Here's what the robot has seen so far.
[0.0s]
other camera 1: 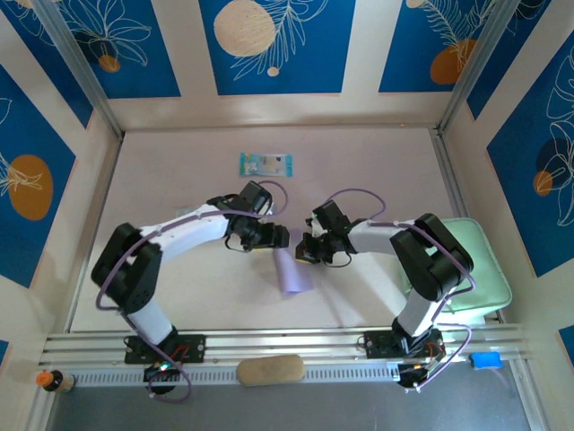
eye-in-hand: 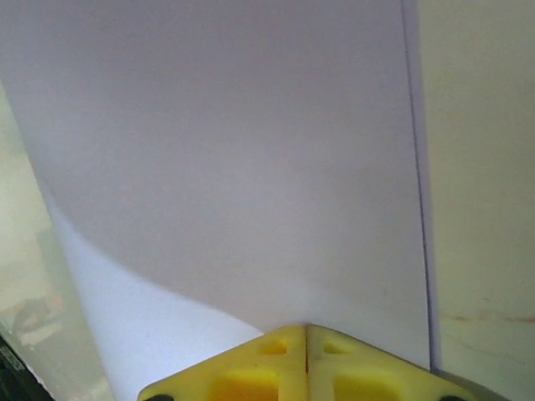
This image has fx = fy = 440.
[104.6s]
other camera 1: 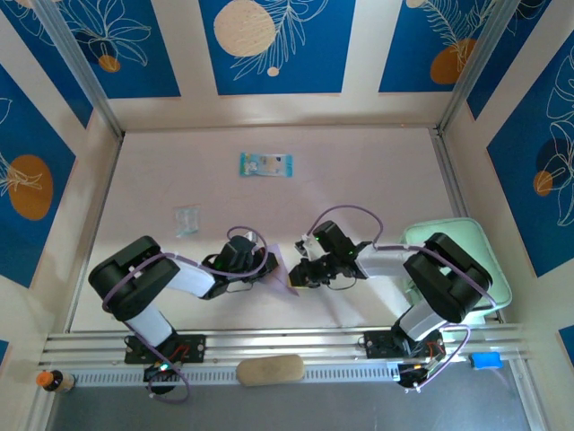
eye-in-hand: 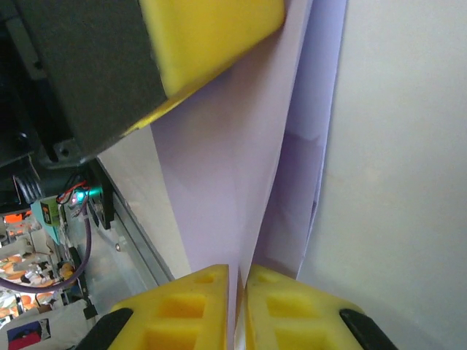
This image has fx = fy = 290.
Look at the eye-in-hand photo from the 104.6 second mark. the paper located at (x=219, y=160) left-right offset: 8 mm to the left
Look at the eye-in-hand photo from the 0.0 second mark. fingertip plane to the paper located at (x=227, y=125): 14 mm
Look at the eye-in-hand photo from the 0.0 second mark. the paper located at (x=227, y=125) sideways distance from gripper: 16 mm to the left
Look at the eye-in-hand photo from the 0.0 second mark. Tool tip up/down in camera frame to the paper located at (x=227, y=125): Up
